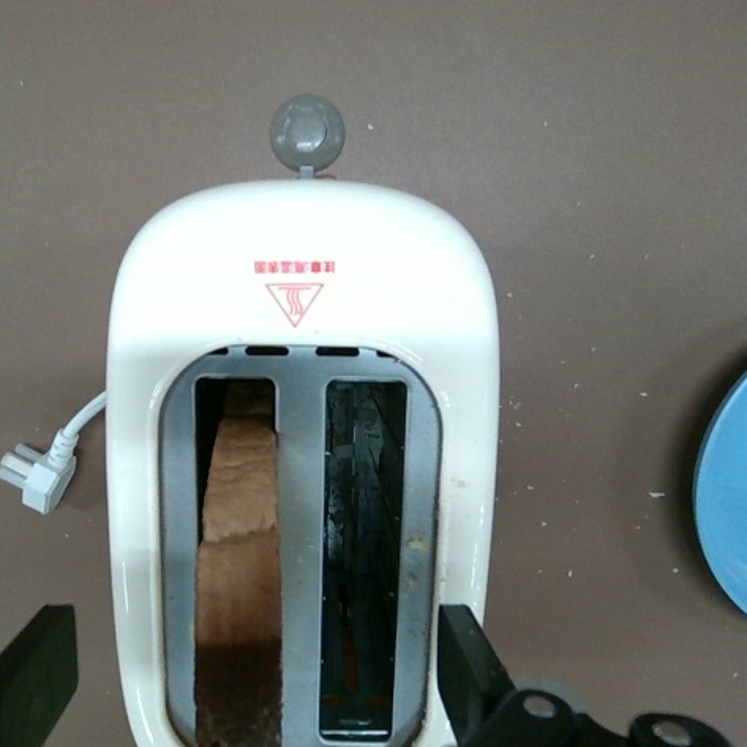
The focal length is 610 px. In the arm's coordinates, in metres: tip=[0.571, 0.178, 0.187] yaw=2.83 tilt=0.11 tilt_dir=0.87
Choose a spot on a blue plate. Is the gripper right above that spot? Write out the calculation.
Blue plate: at (746, 474)
Going straight down, the gripper lands at: (258, 617)
Error right in the image ≈ 0.257 m
Error up in the image ≈ -0.029 m (as if seen from straight overhead; perspective puts the point's pixel above the landing spot)
Image right, in the arm's axes = (cos(yaw), sin(yaw)) = (cos(2.83), sin(2.83)) = (-0.952, 0.307)
Image up, in the arm's axes = (-sin(yaw), cos(yaw)) = (-0.307, -0.952)
Move = error right × image right + error up × image up = 0.257 × (-0.952, 0.307) + (-0.029) × (-0.307, -0.952) = (-0.236, 0.107) m
Goal = tip + move = (0.571, 0.178) + (-0.236, 0.107) = (0.335, 0.285) m
Distance to move = √((-0.236)² + 0.107²) = 0.259 m
Lined up (within 0.02 m)? 0.259 ≥ 0.02, so no
